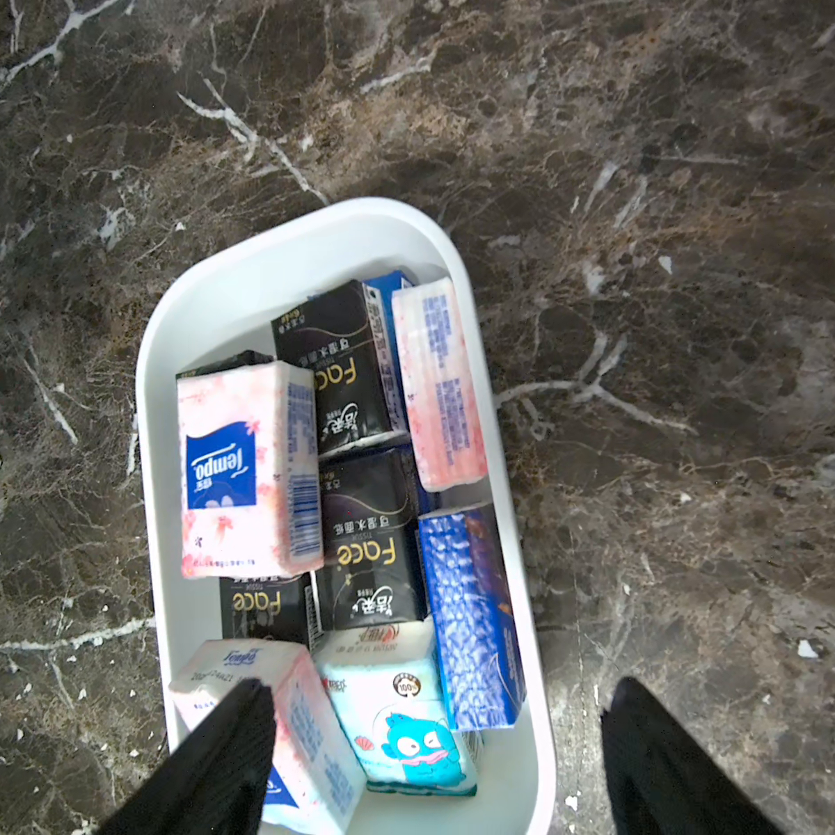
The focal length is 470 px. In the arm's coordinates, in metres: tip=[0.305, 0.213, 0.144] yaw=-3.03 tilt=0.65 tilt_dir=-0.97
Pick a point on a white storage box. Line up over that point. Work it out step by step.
White storage box: pixel (366, 236)
Where the gripper would land: (511, 598)
Gap right in the image ≈ -0.057 m
Gap up in the image ≈ 0.136 m
Image right, in the arm's axes = (cos(yaw), sin(yaw)) = (cos(-3.03), sin(-3.03)) = (-0.994, -0.111)
Image up, in the arm's axes = (-sin(yaw), cos(yaw)) = (0.111, -0.994)
Move = gap right · image right + gap up · image up = -0.057 · (-0.994, -0.111) + 0.136 · (0.111, -0.994) = (0.072, -0.129) m
New position = tip + move = (0.305, 0.213) + (0.072, -0.129) = (0.377, 0.084) m
Distance to move = √(0.072² + (-0.129)²) = 0.148 m
Lined up already (within 0.02 m)? 0.148 ≥ 0.02, so no
